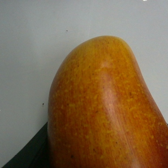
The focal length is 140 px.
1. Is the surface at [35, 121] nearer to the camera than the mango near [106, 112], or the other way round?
Closer: the mango near [106, 112]
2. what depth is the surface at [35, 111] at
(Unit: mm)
I'd estimate 105 millimeters.
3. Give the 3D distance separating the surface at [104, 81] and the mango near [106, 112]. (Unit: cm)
My estimate is 1.3 centimeters.
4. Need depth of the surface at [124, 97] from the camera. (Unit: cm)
Somewhere near 5.9 centimeters.
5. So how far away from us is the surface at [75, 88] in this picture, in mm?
62 millimeters.
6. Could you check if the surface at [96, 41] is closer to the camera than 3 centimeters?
No.
